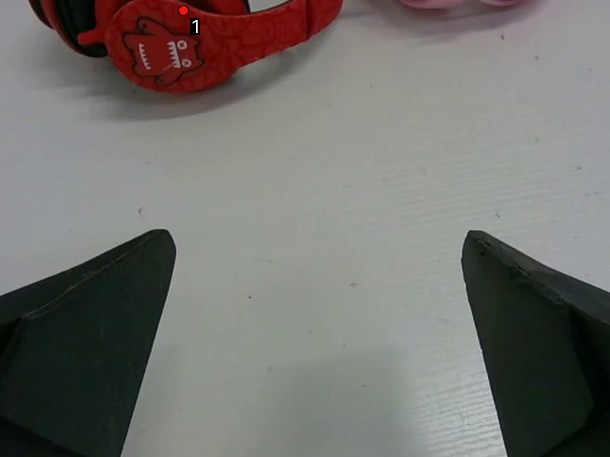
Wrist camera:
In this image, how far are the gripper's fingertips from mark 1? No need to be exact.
16 centimeters

